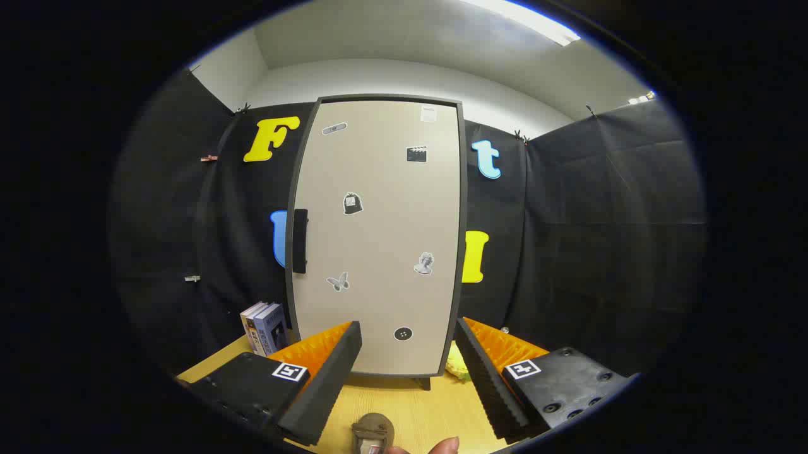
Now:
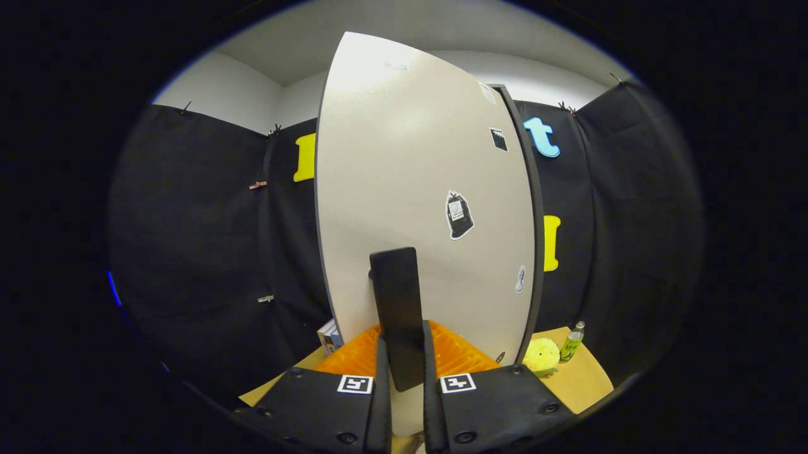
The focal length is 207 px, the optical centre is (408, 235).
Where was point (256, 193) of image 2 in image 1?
[205, 167]
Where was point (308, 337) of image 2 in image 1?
[229, 318]
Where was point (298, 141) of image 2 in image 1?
[259, 123]
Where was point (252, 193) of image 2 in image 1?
[201, 166]
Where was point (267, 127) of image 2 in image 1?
[237, 104]
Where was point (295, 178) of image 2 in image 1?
[246, 158]
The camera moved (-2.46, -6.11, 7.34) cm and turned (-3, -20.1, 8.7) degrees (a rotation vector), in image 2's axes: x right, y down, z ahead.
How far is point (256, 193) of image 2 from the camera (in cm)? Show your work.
In image 1: (205, 167)
Lens distortion: too large to triangulate
Depth by eye ≈ 83.9 cm
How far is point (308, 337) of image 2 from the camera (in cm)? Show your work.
In image 1: (229, 318)
Lens distortion: too large to triangulate
Depth by eye ≈ 89.2 cm
